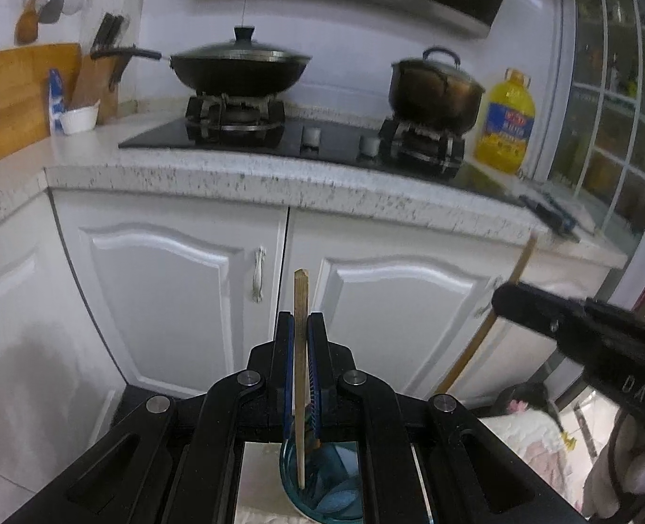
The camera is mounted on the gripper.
Point (479,46) sits 0.675 metres from the camera.
From the viewpoint of this photo, point (245,328) is 0.543 metres away.
The estimated depth of point (418,445) from the camera is 0.066 metres.
A string stretched from point (245,328) to point (418,445) would measure 0.515 metres.
Along the viewing axis, point (457,118) lies beyond point (263,484) by 0.268 metres.
A straight line from point (192,338) to point (263,484) would be 0.379 metres long.
Point (192,338) is at a depth of 0.565 metres.
